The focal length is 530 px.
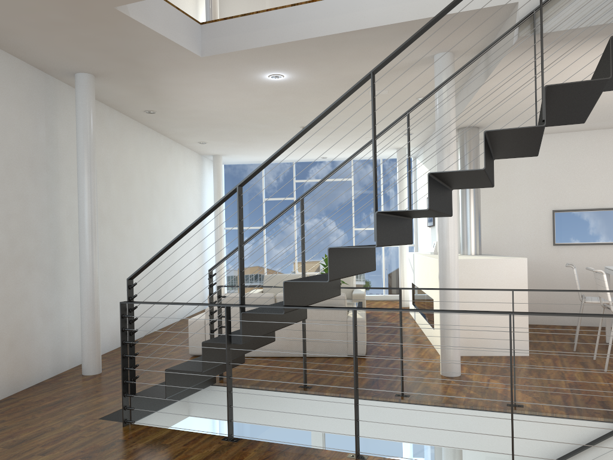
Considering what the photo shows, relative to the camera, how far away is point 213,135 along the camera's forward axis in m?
6.79

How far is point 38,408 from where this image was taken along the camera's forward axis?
3.39m

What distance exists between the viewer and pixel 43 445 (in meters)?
2.75

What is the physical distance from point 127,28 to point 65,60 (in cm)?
86

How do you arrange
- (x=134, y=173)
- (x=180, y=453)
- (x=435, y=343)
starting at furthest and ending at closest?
(x=134, y=173), (x=435, y=343), (x=180, y=453)

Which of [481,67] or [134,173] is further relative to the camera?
[134,173]

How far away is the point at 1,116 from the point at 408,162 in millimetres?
2792

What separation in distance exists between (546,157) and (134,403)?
520cm

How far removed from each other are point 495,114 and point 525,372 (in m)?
2.44

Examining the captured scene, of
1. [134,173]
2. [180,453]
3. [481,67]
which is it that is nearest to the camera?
[180,453]

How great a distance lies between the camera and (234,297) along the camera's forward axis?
15.8 ft

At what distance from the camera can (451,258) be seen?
393cm

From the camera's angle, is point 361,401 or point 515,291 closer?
point 361,401

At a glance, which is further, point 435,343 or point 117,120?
point 117,120

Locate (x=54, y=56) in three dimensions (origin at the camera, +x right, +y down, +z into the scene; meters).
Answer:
(-1.82, -1.35, 3.84)

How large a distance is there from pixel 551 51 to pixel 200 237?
19.2 feet

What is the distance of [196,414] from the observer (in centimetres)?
398

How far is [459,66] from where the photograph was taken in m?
4.27

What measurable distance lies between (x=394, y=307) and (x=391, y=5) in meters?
5.29

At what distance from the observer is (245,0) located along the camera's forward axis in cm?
386

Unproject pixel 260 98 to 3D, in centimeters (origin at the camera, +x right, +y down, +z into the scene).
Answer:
(-44, -139, 508)

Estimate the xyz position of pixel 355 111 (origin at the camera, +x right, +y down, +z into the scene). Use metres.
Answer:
(0.53, -1.41, 5.66)

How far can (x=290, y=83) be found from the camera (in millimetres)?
4620
